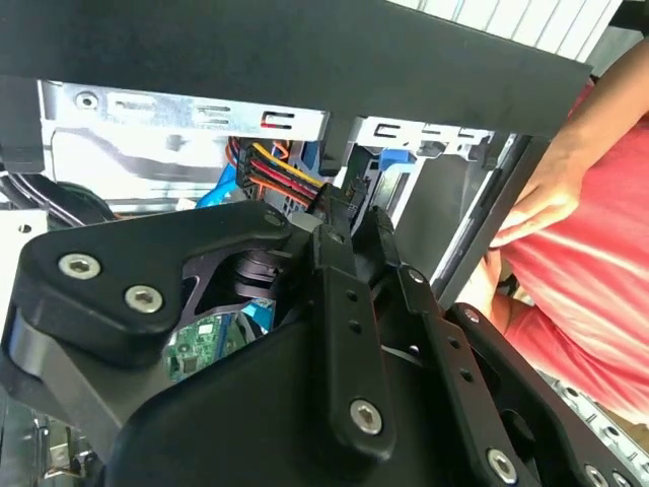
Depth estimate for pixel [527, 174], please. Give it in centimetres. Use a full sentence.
The range from the camera to pixel [527, 174] is 21.7 cm.

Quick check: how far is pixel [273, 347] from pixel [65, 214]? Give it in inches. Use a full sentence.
From pixel [273, 347] to pixel [65, 214] it is 5.2 in.

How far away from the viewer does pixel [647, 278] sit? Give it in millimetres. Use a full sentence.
The range from the camera to pixel [647, 278] is 558 mm.

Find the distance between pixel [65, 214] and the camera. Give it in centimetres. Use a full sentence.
Pixel [65, 214] is at a depth of 16.4 cm.

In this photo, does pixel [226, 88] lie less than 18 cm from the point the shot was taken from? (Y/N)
Y

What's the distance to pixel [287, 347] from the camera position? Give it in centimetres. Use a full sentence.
The estimated depth of pixel [287, 347] from the camera is 8.3 cm.

